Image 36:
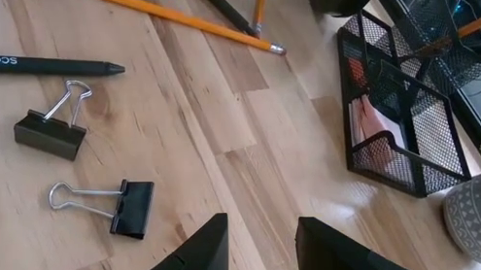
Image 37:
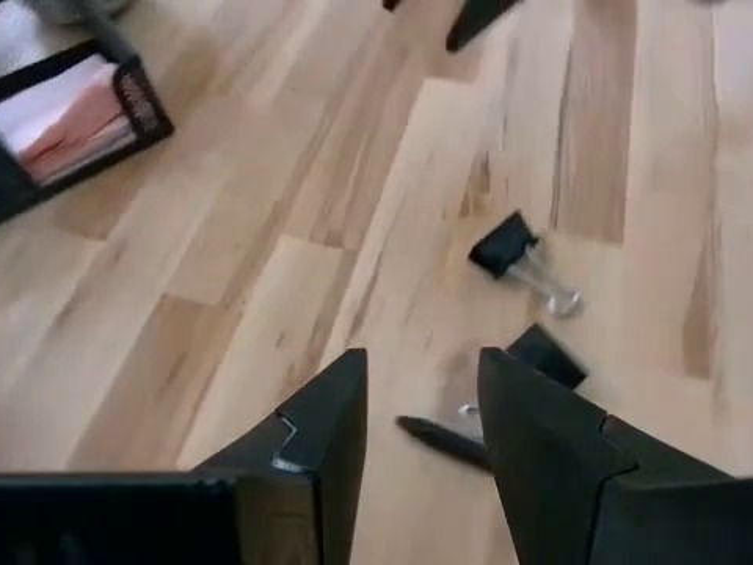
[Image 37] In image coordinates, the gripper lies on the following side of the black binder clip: left.
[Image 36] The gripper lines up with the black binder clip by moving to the left.
